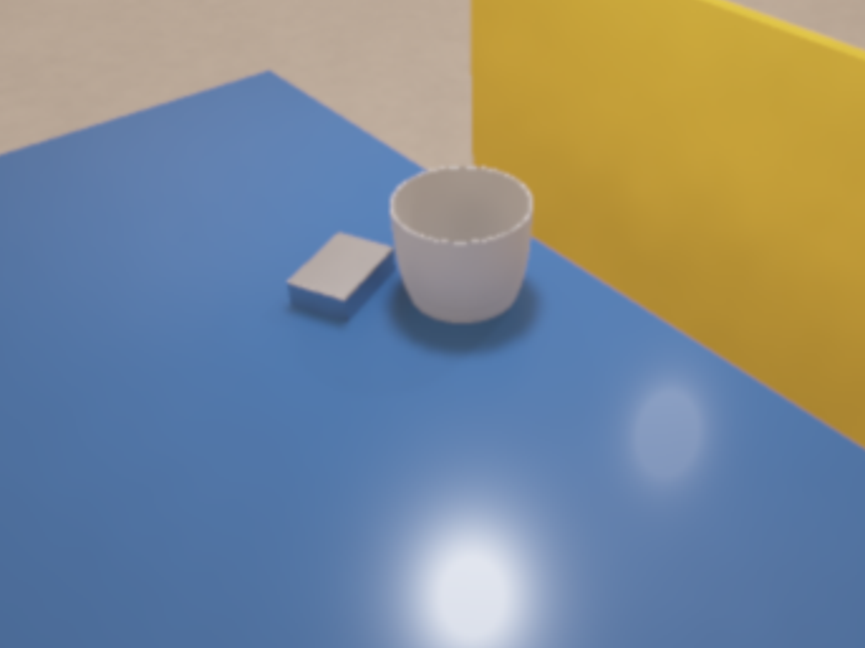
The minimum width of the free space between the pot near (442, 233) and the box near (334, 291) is 0.013 meters.
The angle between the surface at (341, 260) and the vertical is 90 deg.
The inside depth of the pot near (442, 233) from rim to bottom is 0.080 meters.
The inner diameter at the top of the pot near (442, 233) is 0.113 meters.
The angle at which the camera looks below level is 40 deg.
